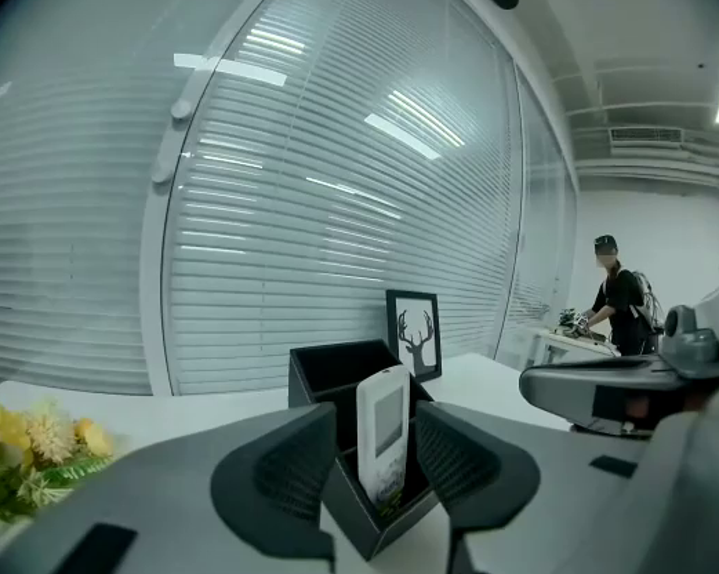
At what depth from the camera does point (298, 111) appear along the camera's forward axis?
0.309 meters

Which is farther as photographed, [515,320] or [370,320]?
[515,320]

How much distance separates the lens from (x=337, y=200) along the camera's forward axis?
0.376 meters

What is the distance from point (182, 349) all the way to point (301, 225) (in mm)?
286

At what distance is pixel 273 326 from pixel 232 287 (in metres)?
0.096

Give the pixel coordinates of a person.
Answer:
(617,307)

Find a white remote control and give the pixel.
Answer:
[382, 431]

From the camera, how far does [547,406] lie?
97 millimetres

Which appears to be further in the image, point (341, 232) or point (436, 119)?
point (436, 119)

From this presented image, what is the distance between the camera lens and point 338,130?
0.351 meters

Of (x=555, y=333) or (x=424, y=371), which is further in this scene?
(x=555, y=333)

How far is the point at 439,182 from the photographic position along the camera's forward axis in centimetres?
49.7

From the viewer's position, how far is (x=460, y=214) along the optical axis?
21.83 inches

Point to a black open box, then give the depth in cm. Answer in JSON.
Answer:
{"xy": [341, 370], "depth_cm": 25.6}

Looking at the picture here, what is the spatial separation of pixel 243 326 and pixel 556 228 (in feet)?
6.505

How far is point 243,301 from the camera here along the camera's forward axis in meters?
0.321

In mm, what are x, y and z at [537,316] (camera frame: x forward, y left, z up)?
(1155, -1236, -195)

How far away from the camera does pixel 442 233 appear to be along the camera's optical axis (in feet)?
1.727

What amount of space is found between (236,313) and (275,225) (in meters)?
0.158

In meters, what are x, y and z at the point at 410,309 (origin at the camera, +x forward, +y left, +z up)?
(0.443, -0.111, -0.050)
